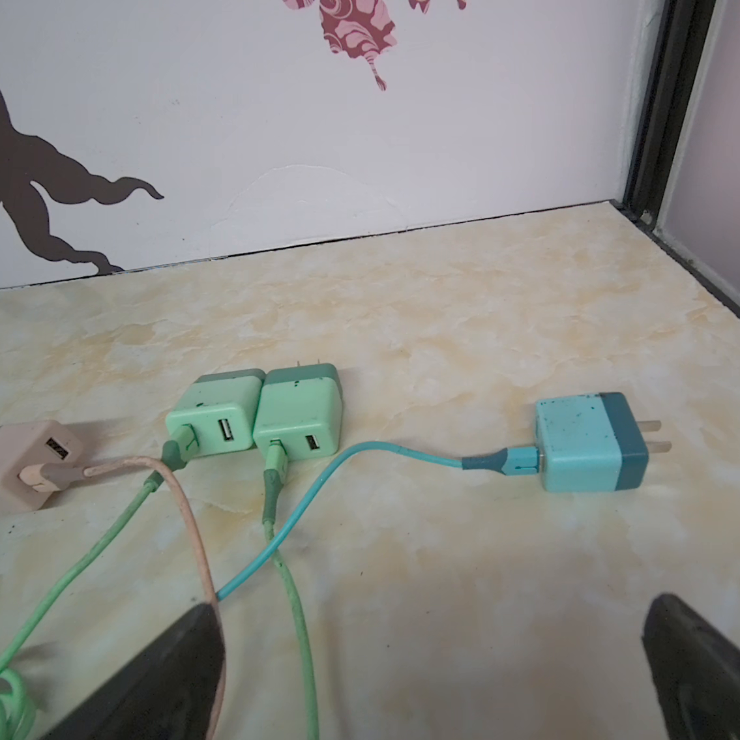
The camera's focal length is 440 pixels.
Q1. If a pointer landed on the teal plug at (590, 444) when it was meant for the beige plug at (8, 467), which direction would correct it, right or left?
A: left
B: right
A1. A

Q2. After the beige plug at (8, 467) and the teal plug at (590, 444) trade places, the teal plug at (590, 444) ends up on which side of where it started in the image, right or left?
A: right
B: left
A2. B

